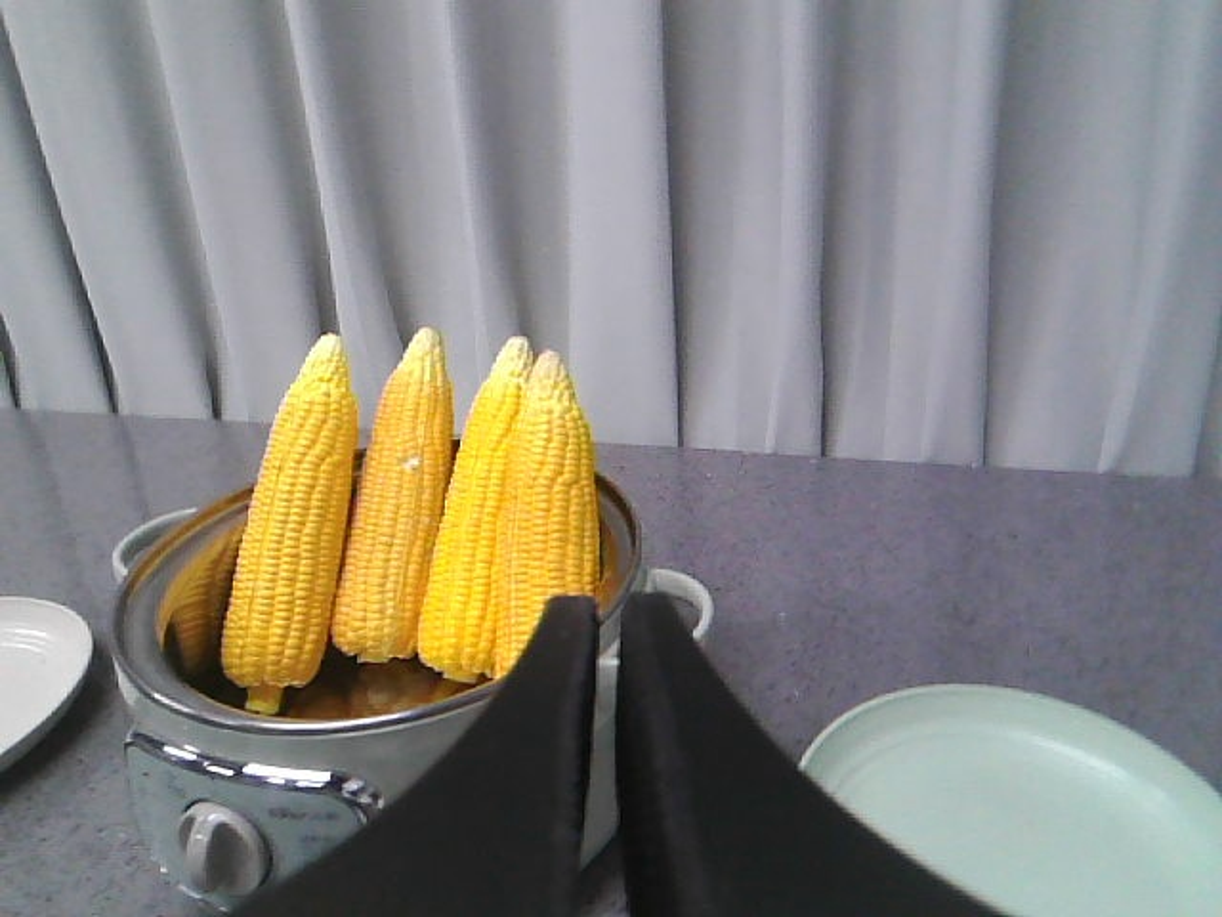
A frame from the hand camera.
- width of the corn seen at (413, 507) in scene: 5cm.
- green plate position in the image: (1032, 795)
